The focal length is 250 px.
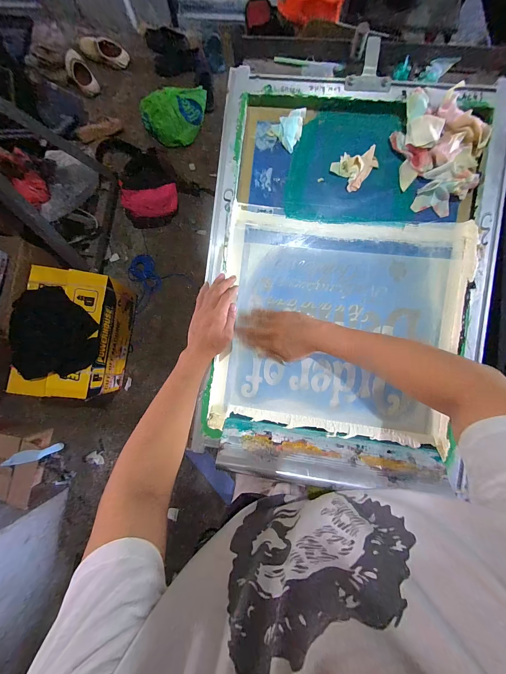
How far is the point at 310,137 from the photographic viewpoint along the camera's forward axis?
0.512 m

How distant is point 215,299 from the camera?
0.460 metres

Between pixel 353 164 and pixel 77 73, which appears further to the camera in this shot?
pixel 77 73

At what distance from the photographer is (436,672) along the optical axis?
0.494 ft

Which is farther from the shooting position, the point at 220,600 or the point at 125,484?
the point at 125,484

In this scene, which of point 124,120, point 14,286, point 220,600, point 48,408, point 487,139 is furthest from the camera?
point 124,120

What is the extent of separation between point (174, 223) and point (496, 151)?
1.484 meters

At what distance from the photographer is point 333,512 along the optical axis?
344 millimetres

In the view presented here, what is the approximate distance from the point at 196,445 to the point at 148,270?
51.64 inches

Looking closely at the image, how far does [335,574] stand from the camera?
0.777 feet

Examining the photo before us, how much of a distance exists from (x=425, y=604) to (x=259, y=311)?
1.399 ft

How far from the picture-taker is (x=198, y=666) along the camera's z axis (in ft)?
0.621

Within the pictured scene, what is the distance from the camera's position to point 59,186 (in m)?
1.360

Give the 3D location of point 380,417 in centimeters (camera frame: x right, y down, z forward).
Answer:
(25.3, 16.0, 50.5)

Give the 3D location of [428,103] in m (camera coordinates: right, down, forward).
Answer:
(0.323, -0.430, 0.468)

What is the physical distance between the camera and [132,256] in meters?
1.553

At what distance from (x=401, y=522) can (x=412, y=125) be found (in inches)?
25.39

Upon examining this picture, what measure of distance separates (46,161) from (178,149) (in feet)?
2.371

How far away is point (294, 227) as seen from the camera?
0.521 m

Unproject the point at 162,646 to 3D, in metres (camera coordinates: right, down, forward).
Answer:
(-0.071, 0.243, 0.199)

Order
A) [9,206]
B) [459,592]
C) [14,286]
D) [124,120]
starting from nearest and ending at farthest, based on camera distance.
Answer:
[459,592], [9,206], [14,286], [124,120]

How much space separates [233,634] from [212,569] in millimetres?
93

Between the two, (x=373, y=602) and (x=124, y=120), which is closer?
(x=373, y=602)
